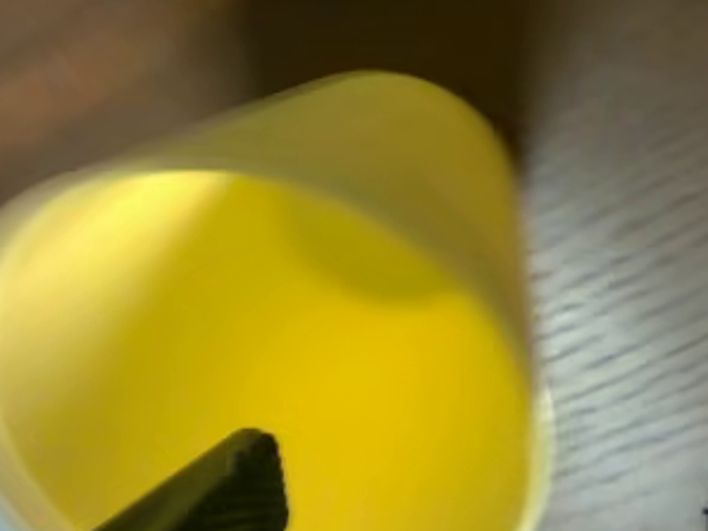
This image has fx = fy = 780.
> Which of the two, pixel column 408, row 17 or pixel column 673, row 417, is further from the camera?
pixel column 673, row 417
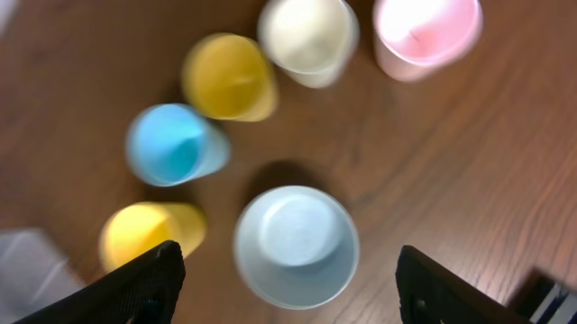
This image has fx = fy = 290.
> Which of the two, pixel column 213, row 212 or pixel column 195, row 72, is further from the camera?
pixel column 213, row 212
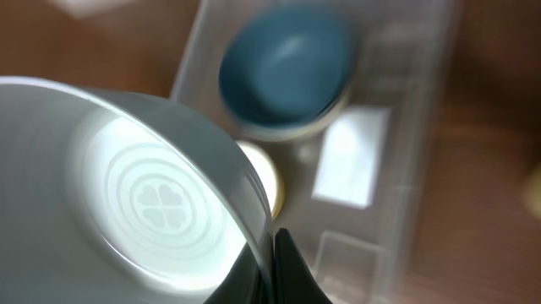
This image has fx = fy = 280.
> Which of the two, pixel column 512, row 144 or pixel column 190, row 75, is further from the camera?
pixel column 190, row 75
